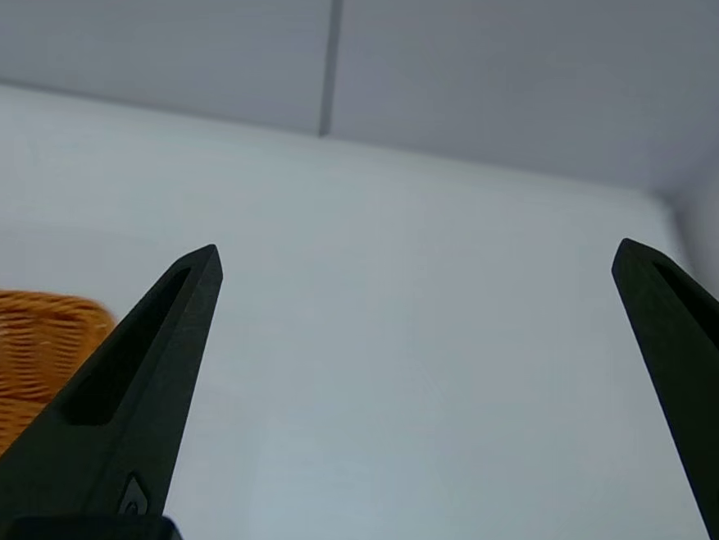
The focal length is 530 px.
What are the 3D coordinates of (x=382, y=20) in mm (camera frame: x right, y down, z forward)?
(20, -215, 460)

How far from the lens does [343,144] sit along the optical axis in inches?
22.95

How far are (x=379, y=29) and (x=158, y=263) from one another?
0.282 meters

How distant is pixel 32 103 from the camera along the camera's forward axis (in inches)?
22.62

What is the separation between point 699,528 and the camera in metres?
0.378

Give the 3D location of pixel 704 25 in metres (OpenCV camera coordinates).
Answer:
(0.281, -0.199, 0.426)

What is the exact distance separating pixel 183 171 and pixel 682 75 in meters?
0.474

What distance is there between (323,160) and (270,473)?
327 mm

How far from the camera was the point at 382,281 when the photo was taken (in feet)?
1.583

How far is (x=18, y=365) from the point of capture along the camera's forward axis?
358 millimetres

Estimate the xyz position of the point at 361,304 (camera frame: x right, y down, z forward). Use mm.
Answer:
(2, 30, 465)

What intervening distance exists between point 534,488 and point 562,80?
35.3 cm

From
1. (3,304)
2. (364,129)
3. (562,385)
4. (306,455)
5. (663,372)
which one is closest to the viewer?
(663,372)

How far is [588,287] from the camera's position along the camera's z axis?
0.504m

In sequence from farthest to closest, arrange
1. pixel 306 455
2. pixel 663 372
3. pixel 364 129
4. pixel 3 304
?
pixel 364 129, pixel 306 455, pixel 3 304, pixel 663 372

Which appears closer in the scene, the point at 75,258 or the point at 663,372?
the point at 663,372

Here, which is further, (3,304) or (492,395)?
(492,395)

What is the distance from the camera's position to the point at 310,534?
35.0 cm

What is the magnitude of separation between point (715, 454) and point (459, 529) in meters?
0.313

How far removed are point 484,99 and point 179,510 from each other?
43.4cm

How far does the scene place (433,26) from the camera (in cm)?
45.8

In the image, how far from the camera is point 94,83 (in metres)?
0.559

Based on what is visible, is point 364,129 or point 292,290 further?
point 364,129
